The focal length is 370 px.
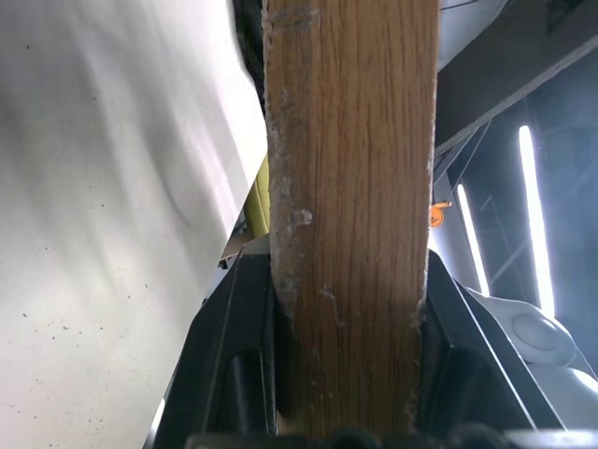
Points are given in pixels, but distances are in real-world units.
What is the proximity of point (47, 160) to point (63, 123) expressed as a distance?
0.075ft

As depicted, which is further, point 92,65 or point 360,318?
point 92,65

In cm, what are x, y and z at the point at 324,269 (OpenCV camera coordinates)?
(0.4, 0.7, 6.2)

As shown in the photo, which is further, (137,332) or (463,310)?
(137,332)

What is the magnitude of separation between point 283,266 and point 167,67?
0.27 m

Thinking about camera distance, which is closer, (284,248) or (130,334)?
(284,248)

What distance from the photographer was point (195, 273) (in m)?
0.27

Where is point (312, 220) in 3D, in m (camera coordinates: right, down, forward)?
(0.002, -0.001, 0.061)

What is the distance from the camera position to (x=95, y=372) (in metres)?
0.16

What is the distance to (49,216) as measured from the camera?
15.2cm

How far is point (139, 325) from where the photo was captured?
0.653 feet

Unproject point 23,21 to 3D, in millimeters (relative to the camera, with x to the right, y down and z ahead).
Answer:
(-116, -86, 153)

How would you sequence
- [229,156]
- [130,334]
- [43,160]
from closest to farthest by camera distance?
[43,160] < [130,334] < [229,156]

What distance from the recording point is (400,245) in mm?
61

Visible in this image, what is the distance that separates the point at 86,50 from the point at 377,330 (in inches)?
8.22

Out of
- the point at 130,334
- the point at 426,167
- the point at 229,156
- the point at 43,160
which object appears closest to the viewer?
the point at 426,167

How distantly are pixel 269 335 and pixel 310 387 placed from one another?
16mm

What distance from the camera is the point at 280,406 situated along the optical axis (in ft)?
0.23

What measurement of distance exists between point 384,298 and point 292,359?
20mm

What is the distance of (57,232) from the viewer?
0.509 ft

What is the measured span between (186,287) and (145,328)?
2.15 inches

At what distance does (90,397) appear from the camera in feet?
0.52

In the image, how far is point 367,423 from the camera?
0.218 ft
